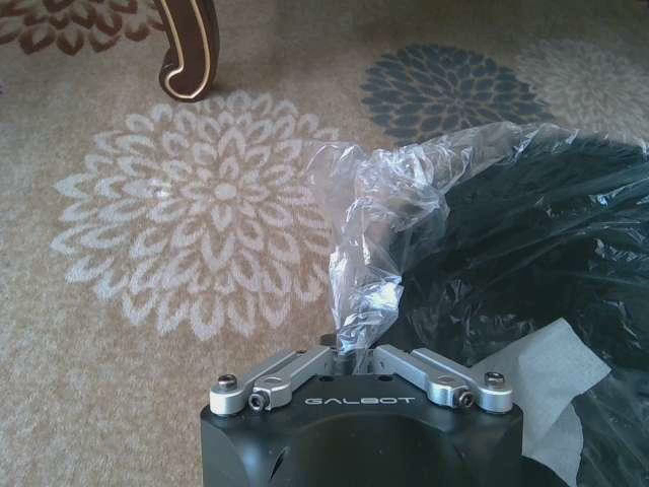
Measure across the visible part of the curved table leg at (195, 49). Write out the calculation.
Physical span ≈ 7.8 cm
Edges: (168, 51), (218, 48)
Span in the image = √((218 - 168)² + (51 - 48)²) = 50 px
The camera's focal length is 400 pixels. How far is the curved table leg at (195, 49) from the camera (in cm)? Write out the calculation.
Depth = focal length × physical span / span in the image = 400 × 7.8 / 50 = 62.4 cm
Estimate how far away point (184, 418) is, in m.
0.43
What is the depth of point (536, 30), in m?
0.94
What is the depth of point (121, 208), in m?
0.55
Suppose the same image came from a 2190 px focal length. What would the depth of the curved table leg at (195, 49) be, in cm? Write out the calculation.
Depth = focal length × physical span / span in the image = 2190 × 7.8 / 50 = 341.6 cm
